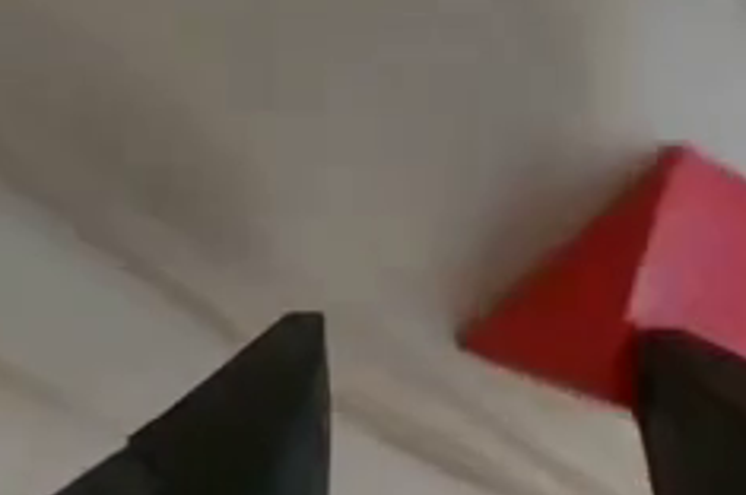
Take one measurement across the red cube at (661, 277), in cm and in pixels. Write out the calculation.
Physical span ≈ 2.8 cm
Opposite edges: (617, 405), (704, 157)
Span in pixels = √((704 − 617)² + (405 − 157)²) = 263 px
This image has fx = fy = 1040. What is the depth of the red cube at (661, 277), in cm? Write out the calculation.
Distance from the camera = focal length × physical span / span in pixels = 1040 × 2.8 / 263 = 11.1 cm
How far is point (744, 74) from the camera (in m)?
0.104
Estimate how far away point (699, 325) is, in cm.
11.2
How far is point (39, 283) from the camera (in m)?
0.114
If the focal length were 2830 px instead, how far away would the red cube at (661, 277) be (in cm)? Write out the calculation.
Distance from the camera = focal length × physical span / span in pixels = 2830 × 2.8 / 263 = 30.1 cm
